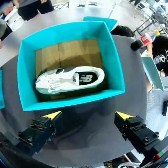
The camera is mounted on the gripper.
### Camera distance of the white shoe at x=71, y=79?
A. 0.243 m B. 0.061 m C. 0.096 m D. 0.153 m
A. 0.243 m

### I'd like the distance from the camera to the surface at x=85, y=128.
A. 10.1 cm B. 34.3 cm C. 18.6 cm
B. 34.3 cm

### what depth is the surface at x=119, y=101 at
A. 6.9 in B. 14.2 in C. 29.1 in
B. 14.2 in

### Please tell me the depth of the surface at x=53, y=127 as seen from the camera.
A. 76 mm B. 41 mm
A. 76 mm

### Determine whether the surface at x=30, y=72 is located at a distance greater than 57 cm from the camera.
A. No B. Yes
A. No

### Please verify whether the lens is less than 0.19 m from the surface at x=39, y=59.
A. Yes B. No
B. No

